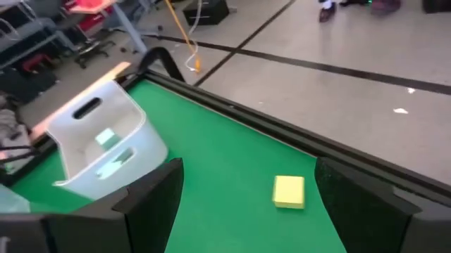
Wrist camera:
The width of the block at 288,191 is 32 mm.
The camera sees the block at 288,191 at a depth of 240 mm.
